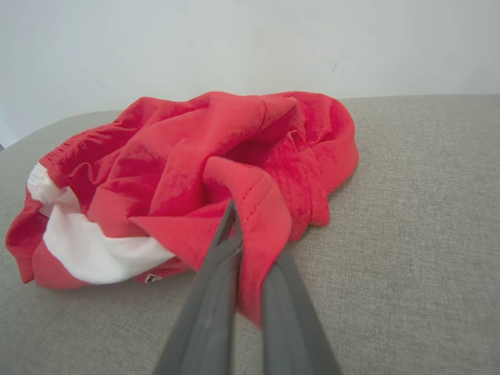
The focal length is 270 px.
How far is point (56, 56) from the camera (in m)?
0.669
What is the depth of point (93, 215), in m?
0.158
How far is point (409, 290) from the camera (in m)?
0.140
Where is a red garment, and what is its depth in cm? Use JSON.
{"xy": [213, 143], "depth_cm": 14.1}
